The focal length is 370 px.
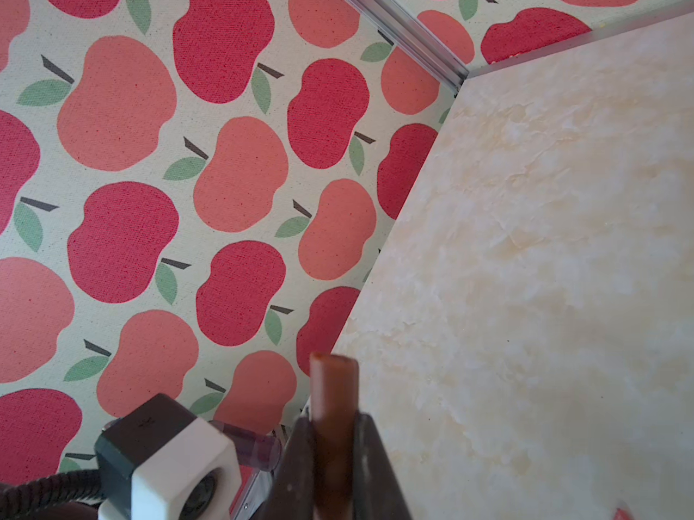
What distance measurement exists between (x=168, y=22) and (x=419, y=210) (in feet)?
1.570

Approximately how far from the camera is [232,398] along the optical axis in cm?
69.2

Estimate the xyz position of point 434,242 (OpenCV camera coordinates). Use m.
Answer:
(0.129, -0.027, 0.549)

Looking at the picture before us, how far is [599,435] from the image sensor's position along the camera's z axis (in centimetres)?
30.0

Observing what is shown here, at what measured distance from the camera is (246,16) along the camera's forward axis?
55.4cm

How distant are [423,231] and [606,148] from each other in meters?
0.257

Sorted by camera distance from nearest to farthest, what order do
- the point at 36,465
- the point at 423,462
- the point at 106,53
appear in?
the point at 423,462
the point at 106,53
the point at 36,465

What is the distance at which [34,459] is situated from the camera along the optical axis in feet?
1.929

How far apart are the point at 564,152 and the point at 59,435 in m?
0.824

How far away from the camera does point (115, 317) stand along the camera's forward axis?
0.583 meters

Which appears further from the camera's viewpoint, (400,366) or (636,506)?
(400,366)

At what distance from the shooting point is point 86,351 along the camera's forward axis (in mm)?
578

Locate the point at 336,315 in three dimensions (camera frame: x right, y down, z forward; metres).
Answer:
(-0.021, 0.099, 0.734)

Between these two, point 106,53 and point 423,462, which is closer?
point 423,462

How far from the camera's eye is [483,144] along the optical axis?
0.540m

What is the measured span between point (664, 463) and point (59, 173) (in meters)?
0.716

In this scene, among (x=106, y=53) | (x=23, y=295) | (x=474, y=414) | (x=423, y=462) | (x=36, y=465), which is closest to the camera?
(x=474, y=414)

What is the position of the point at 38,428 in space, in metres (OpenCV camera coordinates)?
(-0.486, 0.246, 0.580)

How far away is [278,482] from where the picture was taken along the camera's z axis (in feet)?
0.239

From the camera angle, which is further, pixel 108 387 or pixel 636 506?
pixel 108 387

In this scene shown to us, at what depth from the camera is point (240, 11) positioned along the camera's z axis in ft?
1.800

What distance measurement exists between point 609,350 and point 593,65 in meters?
0.318

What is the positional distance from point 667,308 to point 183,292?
61.1cm
